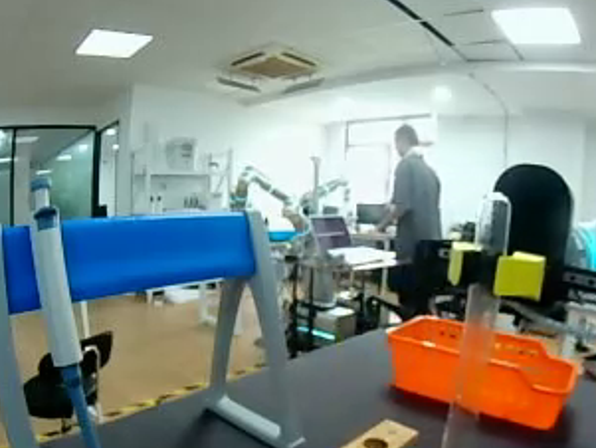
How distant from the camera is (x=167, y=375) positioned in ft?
8.044

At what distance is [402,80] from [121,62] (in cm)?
294.5

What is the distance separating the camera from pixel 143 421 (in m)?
0.486

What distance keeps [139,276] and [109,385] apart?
2327 mm

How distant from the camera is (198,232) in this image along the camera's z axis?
41.1cm

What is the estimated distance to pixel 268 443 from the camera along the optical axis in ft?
1.463

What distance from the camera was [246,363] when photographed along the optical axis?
8.865ft

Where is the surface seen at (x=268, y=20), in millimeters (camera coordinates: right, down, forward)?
(-271, -1740, 3268)

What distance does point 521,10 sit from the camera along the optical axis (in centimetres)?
246.0

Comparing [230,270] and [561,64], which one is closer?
[230,270]

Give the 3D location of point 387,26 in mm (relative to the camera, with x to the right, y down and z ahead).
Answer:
(697, -1712, 3249)

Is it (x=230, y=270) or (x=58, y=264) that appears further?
(x=230, y=270)

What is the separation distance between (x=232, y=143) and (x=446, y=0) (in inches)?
139.35

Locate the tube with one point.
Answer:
[468, 385]

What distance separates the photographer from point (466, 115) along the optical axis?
5295 millimetres

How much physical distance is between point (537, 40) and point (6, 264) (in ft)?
12.152

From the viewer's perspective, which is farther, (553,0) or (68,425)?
(553,0)

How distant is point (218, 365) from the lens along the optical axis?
522 mm
